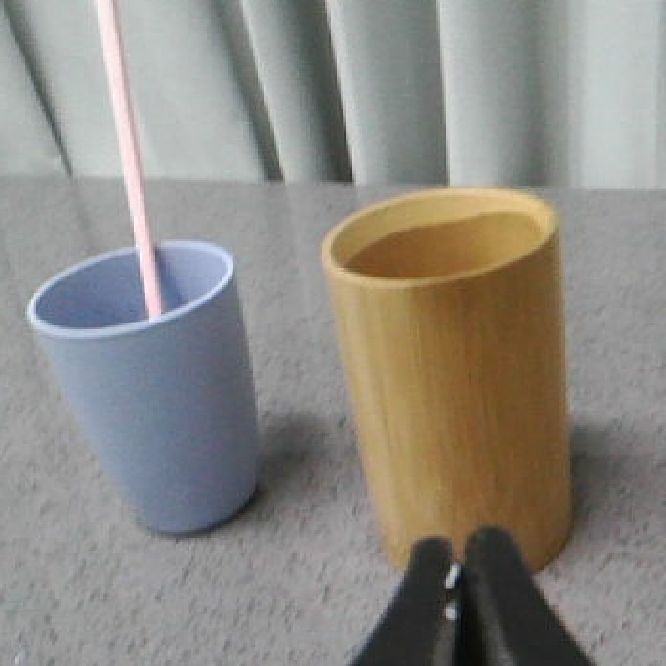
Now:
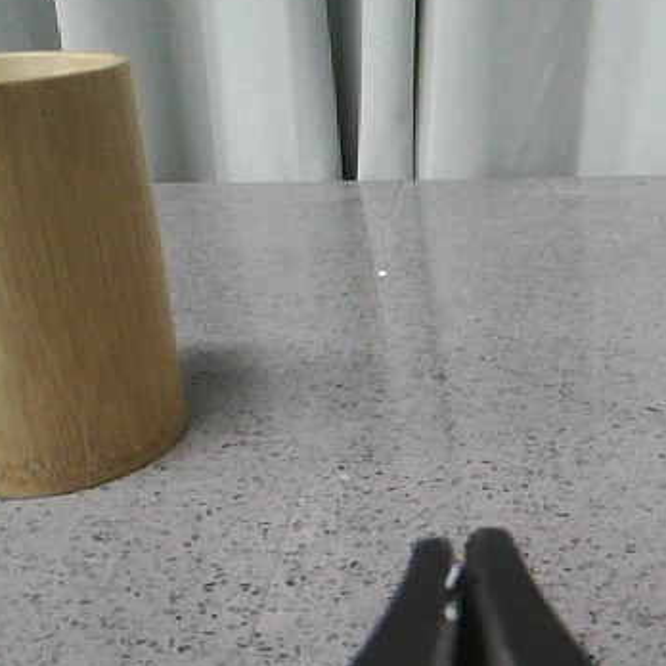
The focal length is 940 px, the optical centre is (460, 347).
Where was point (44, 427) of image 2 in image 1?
hidden
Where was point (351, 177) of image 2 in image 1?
out of view
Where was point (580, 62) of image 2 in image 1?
out of view
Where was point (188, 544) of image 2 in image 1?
out of view
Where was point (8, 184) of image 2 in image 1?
[459, 359]
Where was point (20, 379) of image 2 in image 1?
[451, 505]
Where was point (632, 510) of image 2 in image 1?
out of view
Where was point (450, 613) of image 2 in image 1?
on the gripper
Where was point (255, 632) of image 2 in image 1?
out of view
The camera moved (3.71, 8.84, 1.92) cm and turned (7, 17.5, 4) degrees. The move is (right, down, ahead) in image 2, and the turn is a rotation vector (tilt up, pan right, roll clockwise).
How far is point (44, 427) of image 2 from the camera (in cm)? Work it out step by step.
Same point in image 1: hidden, so can't triangulate
Depth by eye ≈ 29.4 cm
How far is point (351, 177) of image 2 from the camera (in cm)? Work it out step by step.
Same point in image 1: out of view, so can't triangulate
Depth by eye ≈ 70.1 cm
